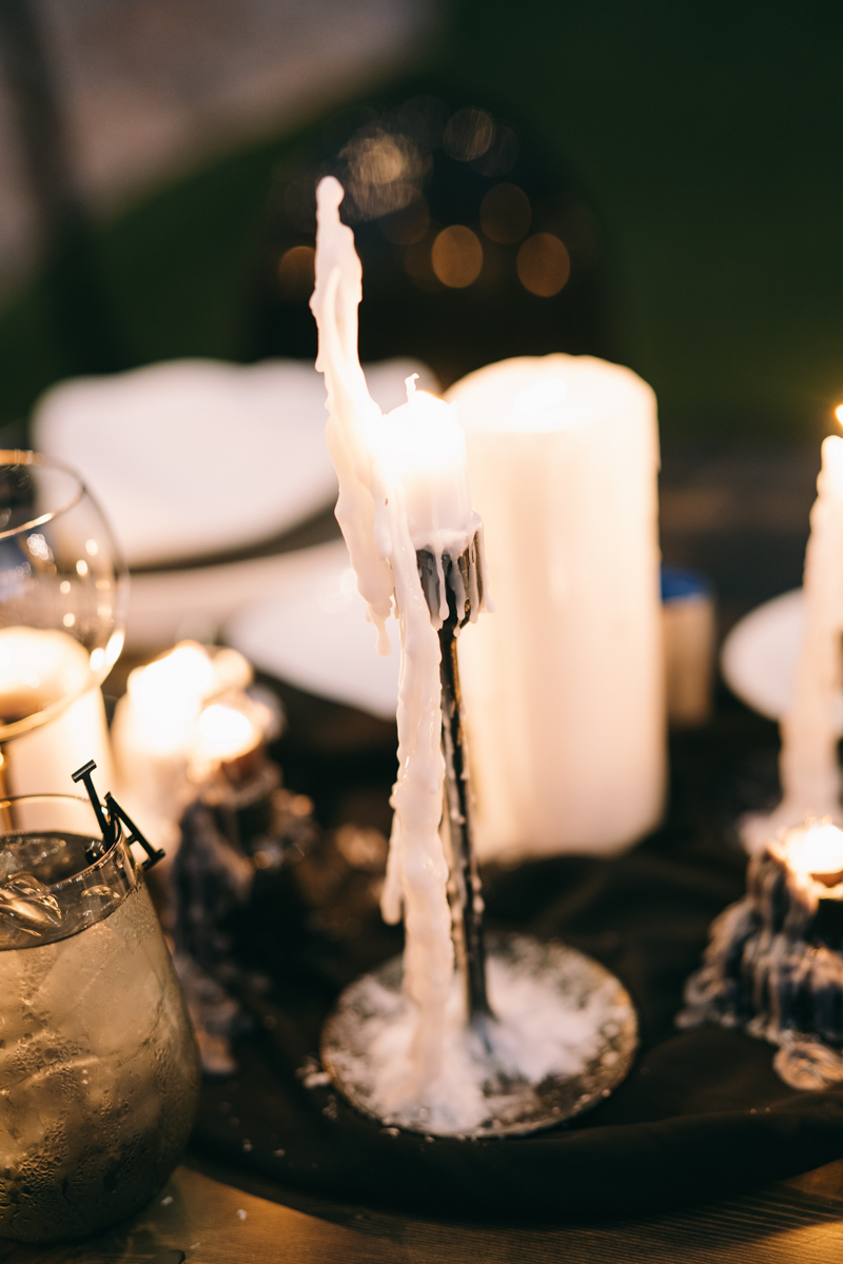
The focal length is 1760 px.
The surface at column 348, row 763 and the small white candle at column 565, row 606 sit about 14 centimeters from each other.
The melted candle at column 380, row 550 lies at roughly 46 centimeters from the camera.
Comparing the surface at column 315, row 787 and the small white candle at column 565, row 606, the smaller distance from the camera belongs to the small white candle at column 565, row 606.
